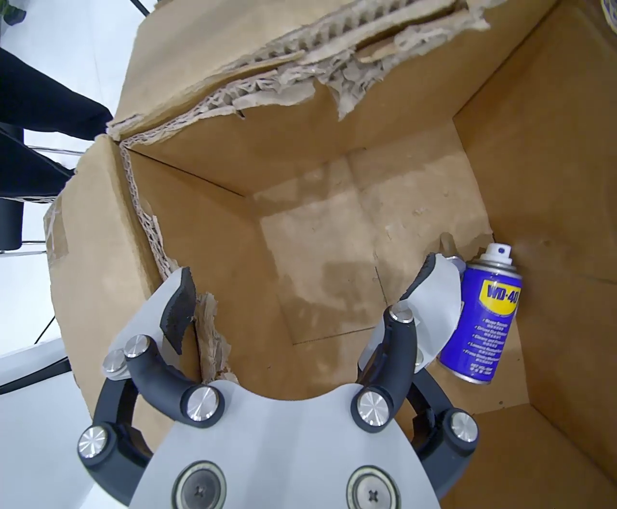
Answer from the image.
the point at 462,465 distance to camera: 6.3 cm.
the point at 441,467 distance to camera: 6.3 cm.
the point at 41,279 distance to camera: 118.1 cm.
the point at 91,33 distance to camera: 114.4 cm.
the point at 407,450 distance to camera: 6.3 cm.
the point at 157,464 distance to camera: 6.0 cm.
